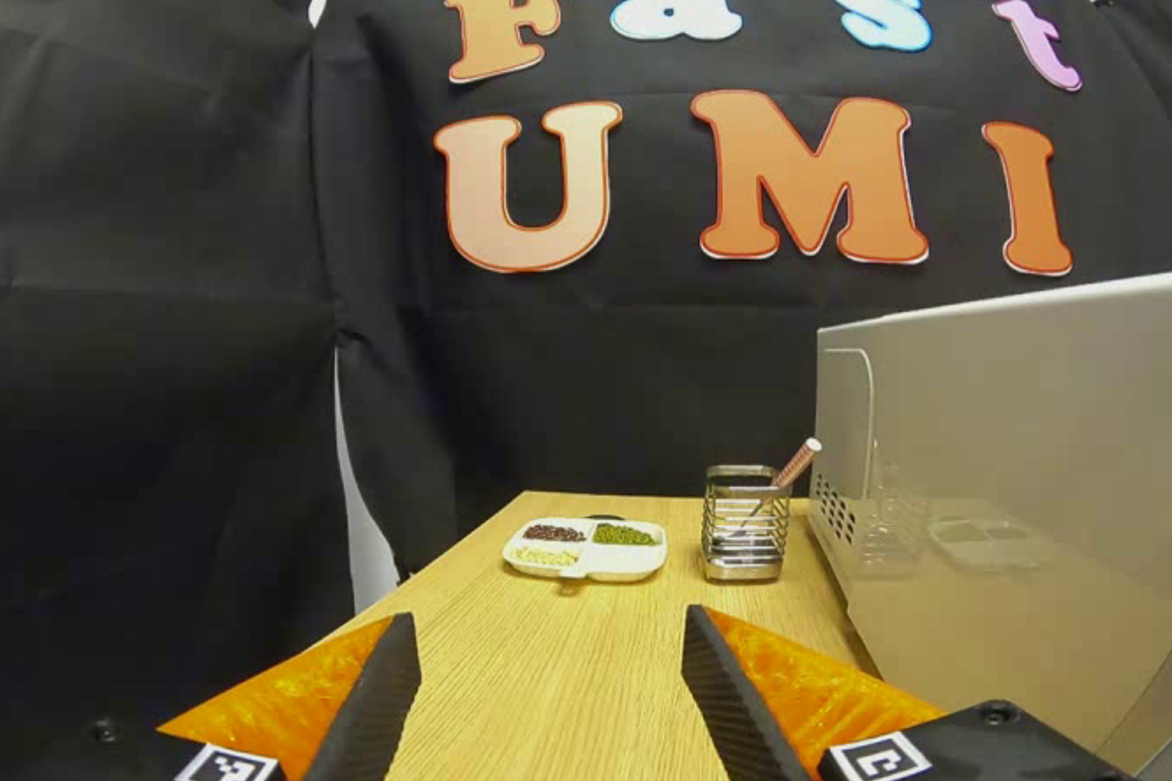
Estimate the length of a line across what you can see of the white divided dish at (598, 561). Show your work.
Physical size ~ 16.4 cm
Edges: (506, 546), (665, 553)
Apparent size = sqrt((665 - 506)**2 + (553 - 546)**2) = 159 px
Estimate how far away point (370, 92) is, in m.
0.961
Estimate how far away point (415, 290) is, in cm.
99.2
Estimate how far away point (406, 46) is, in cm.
92.1
